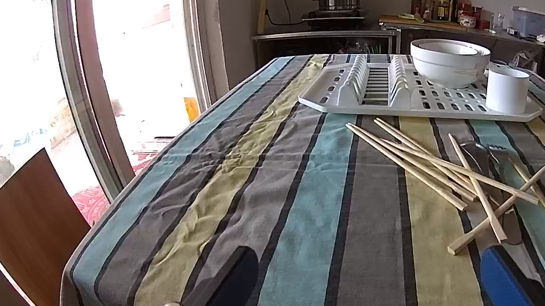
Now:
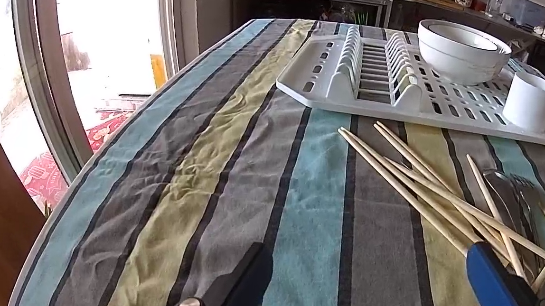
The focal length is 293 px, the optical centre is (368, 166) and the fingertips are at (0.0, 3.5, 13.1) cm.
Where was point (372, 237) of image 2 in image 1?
[367, 184]
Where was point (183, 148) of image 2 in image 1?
[230, 144]
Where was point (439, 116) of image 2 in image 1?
[428, 110]
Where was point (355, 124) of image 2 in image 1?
[359, 120]
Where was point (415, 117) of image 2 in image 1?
[407, 112]
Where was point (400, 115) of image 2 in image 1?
[395, 111]
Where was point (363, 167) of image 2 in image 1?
[364, 145]
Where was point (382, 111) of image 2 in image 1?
[380, 110]
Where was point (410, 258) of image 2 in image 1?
[394, 194]
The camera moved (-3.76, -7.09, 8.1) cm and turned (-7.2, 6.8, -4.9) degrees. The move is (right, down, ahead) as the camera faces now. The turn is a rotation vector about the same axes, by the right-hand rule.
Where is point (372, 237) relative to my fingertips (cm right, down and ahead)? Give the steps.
Match in image 1: (367, 184)
Lens distortion: small
With the camera's turn undone = (367, 184) rotated by (7.2, -6.8, 4.9) degrees = (332, 145)
Disparity in y = 145 - 237 = -92 px
Pixels from centre = 145 - 166 = -21 px
Depth = (focal length * move down - pixels from centre * move ahead) / disparity = (293 * (-7.09) - (-21) * 8.1) / (-92) = (-2077.37 - (-170.1)) / (-92) = -1907.27 / (-92) = 20.7 cm
Right of the camera ≈ 0.3 cm
Down from the camera ≈ 5.2 cm
Offset = (right, down, depth) - fingertips = (0.3, 5.2, 20.7) - (0.0, 3.5, 13.1) = (0.3, 1.7, 7.6) cm
Between the fingers? no
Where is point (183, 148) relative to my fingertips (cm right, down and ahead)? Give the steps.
Match in image 1: (230, 144)
Lens distortion: large, but it has little effect on this depth
With the camera's turn undone = (230, 144) rotated by (7.2, -6.8, 4.9) degrees = (186, 89)
Disparity in y = 89 - 148 = -59 px
Pixels from centre = 89 - 166 = -77 px
Depth = (focal length * move down - pixels from centre * move ahead) / disparity = (293 * (-7.09) - (-77) * 8.1) / (-59) = (-2077.37 - (-623.7)) / (-59) = -1453.67 / (-59) = 24.6 cm
Right of the camera ≈ -18.2 cm
Down from the camera ≈ -1.8 cm
Offset = (right, down, depth) - fingertips = (-18.2, -1.8, 24.6) - (0.0, 3.5, 13.1) = (-18.2, -5.3, 11.5) cm
Between the fingers? no
